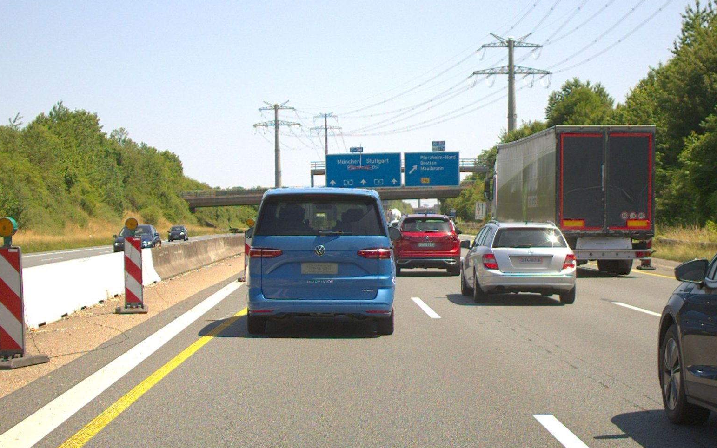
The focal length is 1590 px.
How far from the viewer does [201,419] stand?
11708mm

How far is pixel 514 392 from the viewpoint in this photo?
13.8 metres

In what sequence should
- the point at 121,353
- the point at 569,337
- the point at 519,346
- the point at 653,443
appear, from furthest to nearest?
the point at 569,337 > the point at 519,346 > the point at 121,353 > the point at 653,443

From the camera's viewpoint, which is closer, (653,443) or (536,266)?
(653,443)

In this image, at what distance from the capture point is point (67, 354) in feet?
55.1

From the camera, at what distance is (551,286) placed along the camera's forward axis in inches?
1066

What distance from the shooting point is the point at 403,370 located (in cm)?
1575

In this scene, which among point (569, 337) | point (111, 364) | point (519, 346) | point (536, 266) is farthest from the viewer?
point (536, 266)

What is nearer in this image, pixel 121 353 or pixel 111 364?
pixel 111 364

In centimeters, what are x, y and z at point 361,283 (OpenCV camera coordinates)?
(4, 73, 1956)

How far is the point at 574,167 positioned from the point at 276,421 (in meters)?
29.3

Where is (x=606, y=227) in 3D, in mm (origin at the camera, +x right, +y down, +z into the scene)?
(6277, 103, 40348)

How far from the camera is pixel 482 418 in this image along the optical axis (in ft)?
39.2

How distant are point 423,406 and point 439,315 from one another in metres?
11.9

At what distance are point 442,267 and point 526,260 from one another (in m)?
14.1

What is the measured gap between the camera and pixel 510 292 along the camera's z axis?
2750cm

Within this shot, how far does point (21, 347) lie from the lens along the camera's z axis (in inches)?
626

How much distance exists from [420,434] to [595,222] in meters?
29.8

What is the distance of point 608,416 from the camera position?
12092 mm

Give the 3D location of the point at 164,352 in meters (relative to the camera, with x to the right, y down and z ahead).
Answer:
(-2.13, 1.41, 17.52)

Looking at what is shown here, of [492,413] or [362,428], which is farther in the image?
[492,413]

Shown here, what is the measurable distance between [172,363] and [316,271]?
3.63m

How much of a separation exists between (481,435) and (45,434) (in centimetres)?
302
